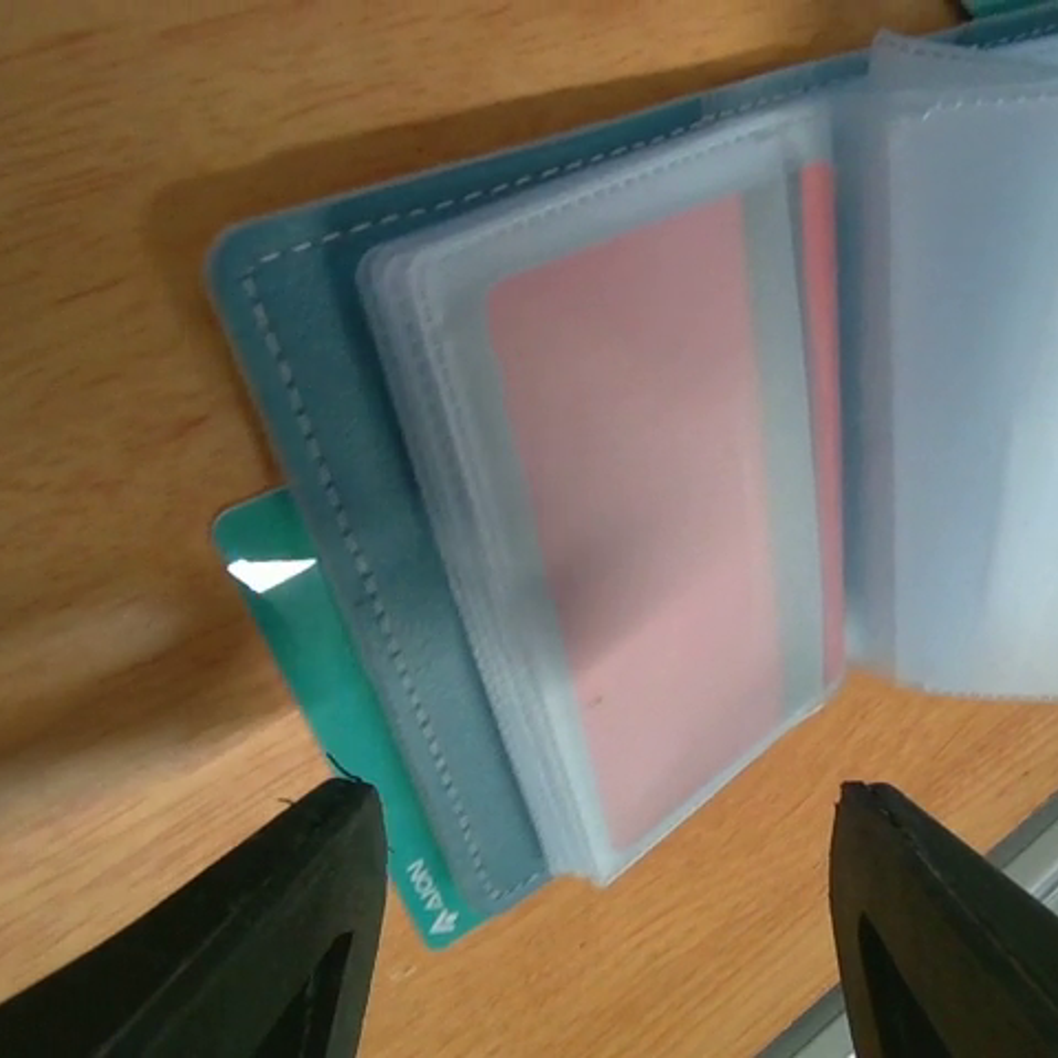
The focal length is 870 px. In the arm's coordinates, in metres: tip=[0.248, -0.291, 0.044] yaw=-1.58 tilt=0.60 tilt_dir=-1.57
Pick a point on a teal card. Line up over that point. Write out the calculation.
Teal card: at (325, 708)
Going straight down, the gripper lands at: (489, 697)
Gap right in the image ≈ -0.021 m
Gap up in the image ≈ 0.004 m
Image right, in the arm's axes = (cos(yaw), sin(yaw)) = (cos(-1.58), sin(-1.58)) = (-0.009, -1.000)
Image up, in the arm's axes = (-sin(yaw), cos(yaw)) = (1.000, -0.009)
Move = gap right × image right + gap up × image up = -0.021 × (-0.009, -1.000) + 0.004 × (1.000, -0.009) = (0.004, 0.021) m
Goal = tip + move = (0.248, -0.291) + (0.004, 0.021) = (0.252, -0.270) m
Length of the move = √(0.004² + 0.021²) = 0.021 m
Lined up before the move (within 0.02 m)? 0.021 ≥ 0.02, so no
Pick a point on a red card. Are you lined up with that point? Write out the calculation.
Red card: at (642, 510)
Going straight down, the gripper lands at: (489, 697)
Gap right in the image ≈ 0.022 m
Gap up in the image ≈ 0.023 m
Image right, in the arm's axes = (cos(yaw), sin(yaw)) = (cos(-1.58), sin(-1.58)) = (-0.009, -1.000)
Image up, in the arm's axes = (-sin(yaw), cos(yaw)) = (1.000, -0.009)
Move = gap right × image right + gap up × image up = 0.022 × (-0.009, -1.000) + 0.023 × (1.000, -0.009) = (0.023, -0.022) m
Goal = tip + move = (0.248, -0.291) + (0.023, -0.022) = (0.271, -0.313) m
Length of the move = √(0.023² + (-0.022)²) = 0.032 m
Lined up (within 0.02 m)? 0.032 ≥ 0.02, so no
